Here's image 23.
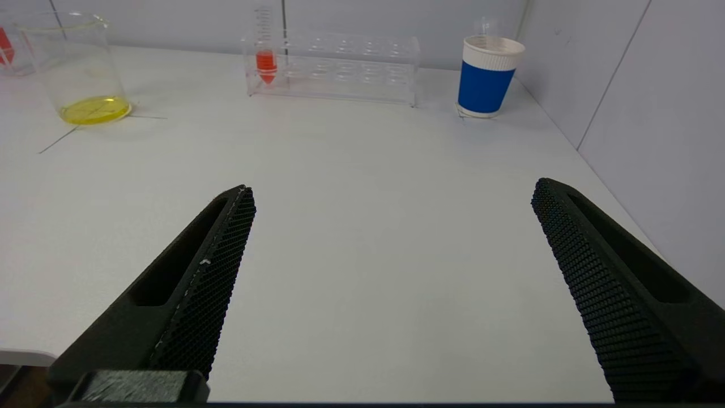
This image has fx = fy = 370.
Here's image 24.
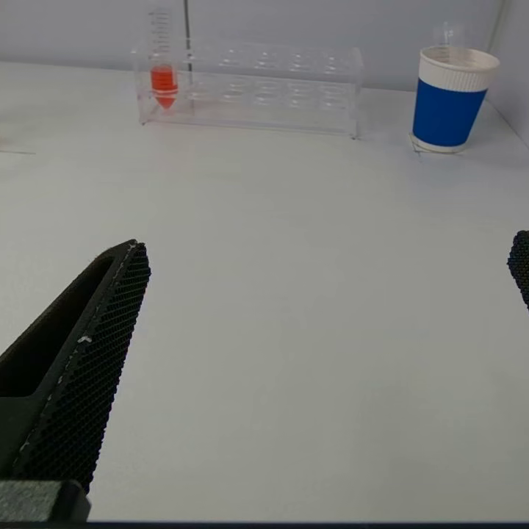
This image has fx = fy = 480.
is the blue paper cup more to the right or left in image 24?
right
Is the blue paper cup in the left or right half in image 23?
right
